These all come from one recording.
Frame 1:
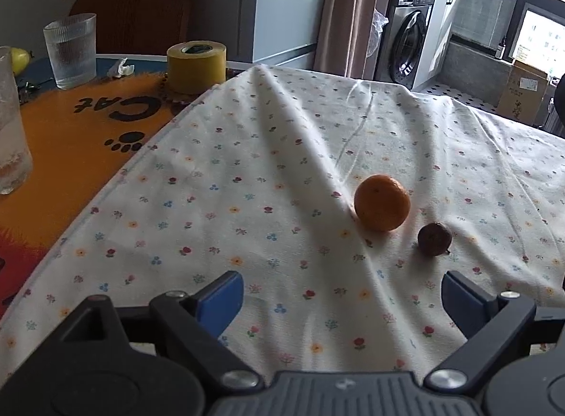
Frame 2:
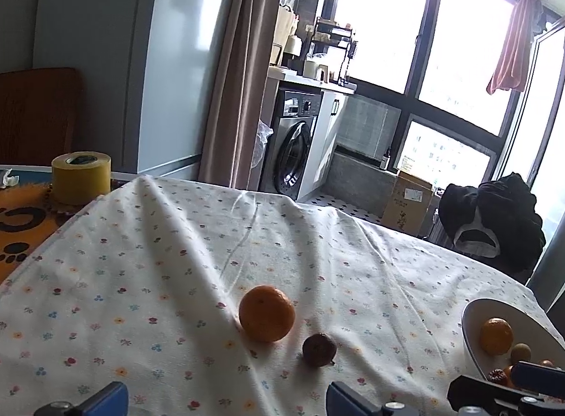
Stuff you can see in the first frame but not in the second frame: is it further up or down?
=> Down.
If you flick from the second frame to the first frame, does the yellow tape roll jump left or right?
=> Right.
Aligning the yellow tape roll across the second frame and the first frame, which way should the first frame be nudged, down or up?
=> Down.
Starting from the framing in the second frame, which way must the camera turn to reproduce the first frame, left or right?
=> Left.
